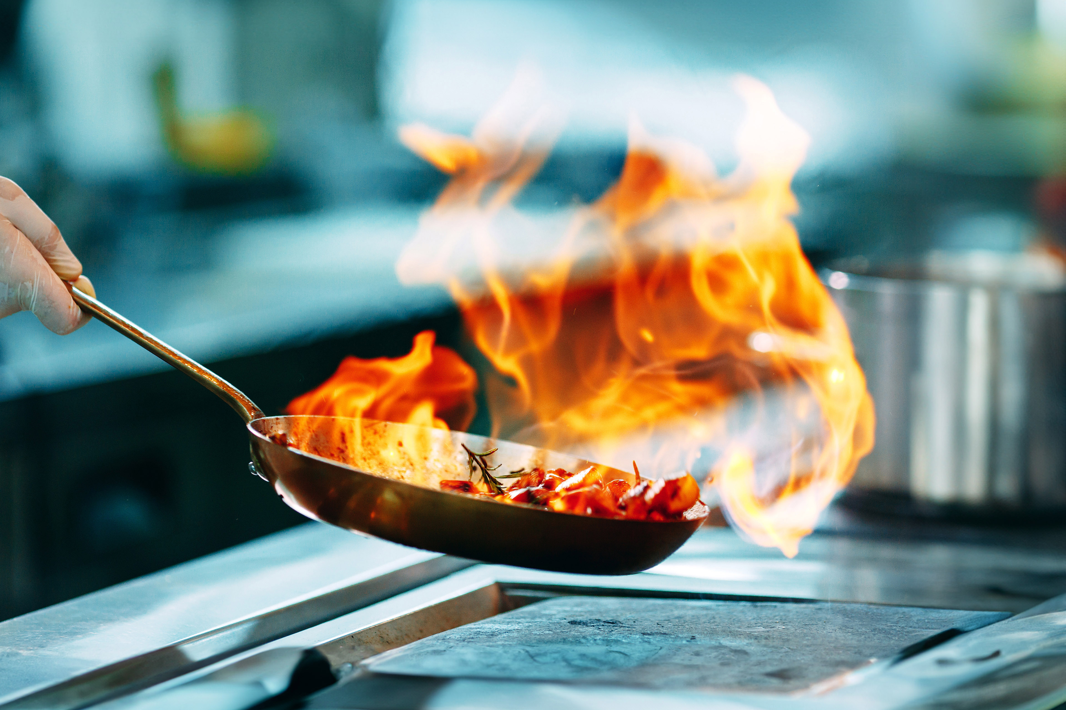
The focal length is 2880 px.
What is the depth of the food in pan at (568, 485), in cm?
174.4
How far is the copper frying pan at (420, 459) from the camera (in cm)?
170.6
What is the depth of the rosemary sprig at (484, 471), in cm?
181.3
